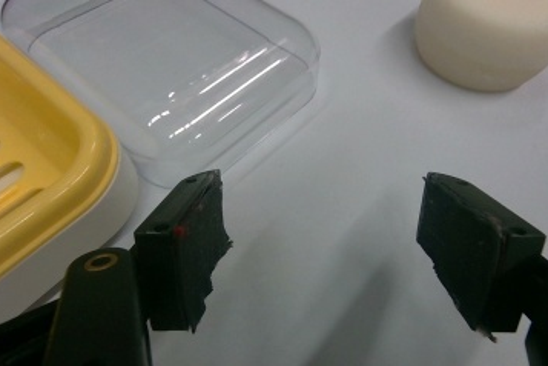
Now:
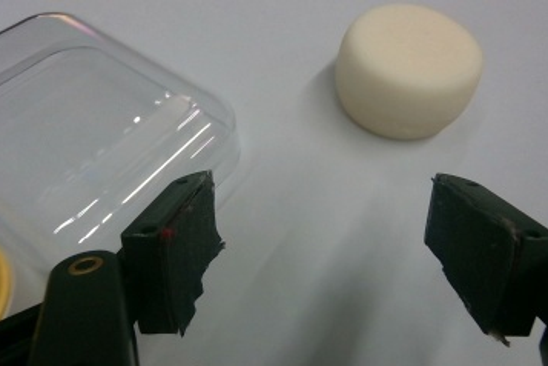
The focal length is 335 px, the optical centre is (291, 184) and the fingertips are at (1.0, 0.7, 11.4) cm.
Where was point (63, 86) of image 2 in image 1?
[148, 15]
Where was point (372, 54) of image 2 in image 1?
out of view
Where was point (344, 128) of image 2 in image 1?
[419, 76]
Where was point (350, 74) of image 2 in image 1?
[434, 9]
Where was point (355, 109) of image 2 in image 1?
[432, 53]
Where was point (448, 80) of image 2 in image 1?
[543, 22]
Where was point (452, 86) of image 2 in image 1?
[546, 29]
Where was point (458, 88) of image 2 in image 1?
out of view
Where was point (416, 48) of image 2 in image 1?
out of view
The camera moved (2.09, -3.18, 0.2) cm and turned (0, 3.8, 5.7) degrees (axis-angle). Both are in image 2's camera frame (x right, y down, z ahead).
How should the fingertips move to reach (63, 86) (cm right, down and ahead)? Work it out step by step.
Match in image 1: (148, 15)
Lens distortion: small
Without the rotation = (148, 15) rotated by (0, -3.8, -5.7) degrees = (104, 26)
Shift in y = 26 - 86 = -60 px
Pixels from centre = 26 - 184 = -158 px
Depth = (focal length × move down - pixels from centre × move ahead) / shift = (335 × (-3.18) - (-158) × 0.2) / (-60) = (-1065.3 - (-31.6)) / (-60) = -1033.7 / (-60) = 17.2 cm
Right of the camera = (x - centre x) × depth / focal length = (63 - 291) × 17.2 / 335 = -11.7 cm
Down from the camera = (y - centre y) × depth / focal length = (86 - 184) × 17.2 / 335 = -5.0 cm
Offset = (right, down, depth) - fingertips = (-11.7, -5.0, 17.2) - (1.0, 0.7, 11.4) = (-12.7, -5.7, 5.8) cm
Between the fingers? no
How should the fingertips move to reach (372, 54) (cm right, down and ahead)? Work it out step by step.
Match in image 1: out of view, so can't triangulate
Depth ≈ 14.3 cm
Right of the camera = (x - centre x) × depth / focal length = (372 - 291) × 14.3 / 335 = 3.5 cm
Down from the camera = (y - centre y) × depth / focal length = (54 - 184) × 14.3 / 335 = -5.5 cm
Offset = (right, down, depth) - fingertips = (3.5, -5.5, 14.3) - (1.0, 0.7, 11.4) = (2.5, -6.2, 2.9) cm
Between the fingers? no
